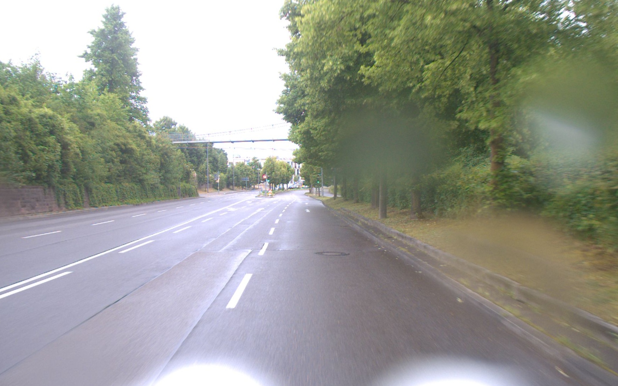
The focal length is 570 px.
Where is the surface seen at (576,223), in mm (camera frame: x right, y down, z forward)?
(4598, 505, 9684)

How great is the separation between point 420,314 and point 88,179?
3039 centimetres

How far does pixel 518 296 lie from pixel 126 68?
64295mm

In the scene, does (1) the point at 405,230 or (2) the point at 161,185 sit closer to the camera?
(1) the point at 405,230

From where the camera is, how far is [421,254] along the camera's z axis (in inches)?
485

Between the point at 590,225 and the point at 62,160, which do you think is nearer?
the point at 590,225

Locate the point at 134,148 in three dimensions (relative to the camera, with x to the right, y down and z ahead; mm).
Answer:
(-12964, -3149, 42662)

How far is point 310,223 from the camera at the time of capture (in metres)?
24.8

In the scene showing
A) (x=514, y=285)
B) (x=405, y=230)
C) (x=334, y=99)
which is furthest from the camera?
(x=334, y=99)

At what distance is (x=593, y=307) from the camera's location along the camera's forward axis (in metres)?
5.79

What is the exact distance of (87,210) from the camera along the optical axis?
31.8 metres

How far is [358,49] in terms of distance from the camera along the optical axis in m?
12.4

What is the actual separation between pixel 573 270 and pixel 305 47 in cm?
656

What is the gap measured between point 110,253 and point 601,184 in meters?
10.2

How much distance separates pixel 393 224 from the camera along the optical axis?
1861 centimetres

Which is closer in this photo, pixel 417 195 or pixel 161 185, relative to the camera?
pixel 417 195

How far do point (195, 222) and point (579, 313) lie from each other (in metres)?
20.5

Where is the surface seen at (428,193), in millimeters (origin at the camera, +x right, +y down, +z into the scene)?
(4171, 21, 19796)

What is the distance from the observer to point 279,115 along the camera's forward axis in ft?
96.7

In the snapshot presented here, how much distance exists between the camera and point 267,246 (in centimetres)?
1526

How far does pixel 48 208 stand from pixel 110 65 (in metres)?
39.6

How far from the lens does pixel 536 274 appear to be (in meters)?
7.70

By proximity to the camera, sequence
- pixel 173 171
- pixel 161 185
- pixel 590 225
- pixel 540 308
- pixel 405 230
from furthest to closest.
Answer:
1. pixel 173 171
2. pixel 161 185
3. pixel 405 230
4. pixel 590 225
5. pixel 540 308
